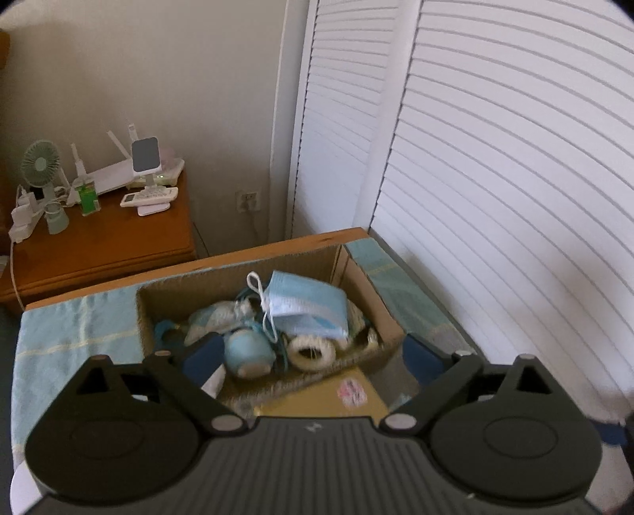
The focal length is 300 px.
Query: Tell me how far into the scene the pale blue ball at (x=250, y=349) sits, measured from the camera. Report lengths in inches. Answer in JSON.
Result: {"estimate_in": 9.8}
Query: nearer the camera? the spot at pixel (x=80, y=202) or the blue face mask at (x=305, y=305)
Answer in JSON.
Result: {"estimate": "blue face mask at (x=305, y=305)"}
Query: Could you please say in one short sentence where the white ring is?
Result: The white ring is in the open cardboard box.
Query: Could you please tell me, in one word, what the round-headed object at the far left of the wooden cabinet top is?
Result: Fan
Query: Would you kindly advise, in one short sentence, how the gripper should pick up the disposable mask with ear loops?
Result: Please pinch it gently by an edge or an ear loop, and lift slowly so that the loops don't snag on other items.
